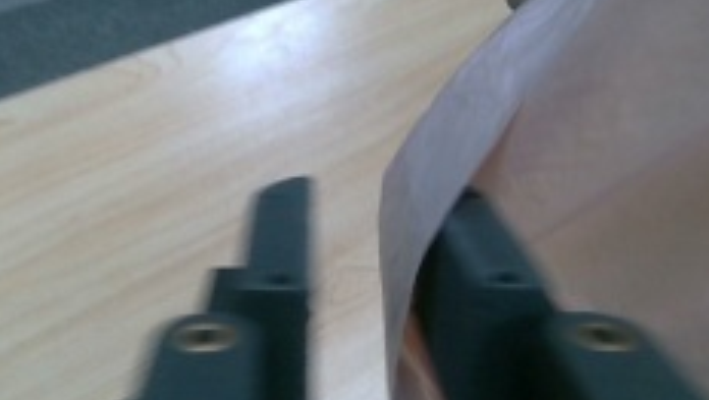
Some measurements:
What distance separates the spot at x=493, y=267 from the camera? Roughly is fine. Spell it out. Three inches
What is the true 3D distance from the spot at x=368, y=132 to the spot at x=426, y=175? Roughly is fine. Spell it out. Ten inches
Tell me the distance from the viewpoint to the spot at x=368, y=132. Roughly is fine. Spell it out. Fourteen inches
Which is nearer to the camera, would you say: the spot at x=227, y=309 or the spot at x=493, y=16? The spot at x=227, y=309
